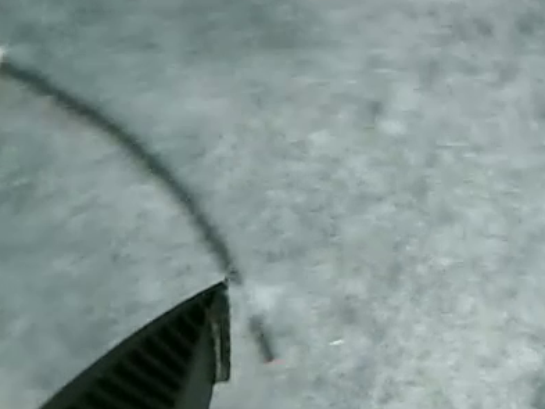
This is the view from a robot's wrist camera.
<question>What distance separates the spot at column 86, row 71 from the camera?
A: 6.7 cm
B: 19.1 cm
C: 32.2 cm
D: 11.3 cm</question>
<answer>B</answer>
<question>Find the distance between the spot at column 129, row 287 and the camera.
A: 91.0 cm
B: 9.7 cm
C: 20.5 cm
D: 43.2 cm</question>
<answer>C</answer>
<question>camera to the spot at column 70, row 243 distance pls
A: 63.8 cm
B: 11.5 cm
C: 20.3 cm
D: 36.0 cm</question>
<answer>C</answer>
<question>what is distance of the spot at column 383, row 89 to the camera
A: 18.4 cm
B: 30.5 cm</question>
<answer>A</answer>
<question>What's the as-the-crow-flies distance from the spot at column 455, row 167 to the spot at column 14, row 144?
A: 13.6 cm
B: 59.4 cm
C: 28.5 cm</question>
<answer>A</answer>
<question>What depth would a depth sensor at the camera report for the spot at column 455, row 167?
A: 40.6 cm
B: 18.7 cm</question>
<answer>B</answer>
